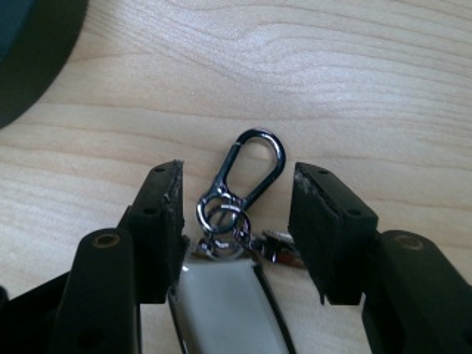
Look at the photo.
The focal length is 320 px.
What's the end-to-end length of the silver carabiner clip?
a: 2.6 centimeters
b: 13.9 centimeters
c: 4.5 centimeters
d: 7.9 centimeters

c

Give me the width of the silver carabiner clip, please.

1.9 centimeters

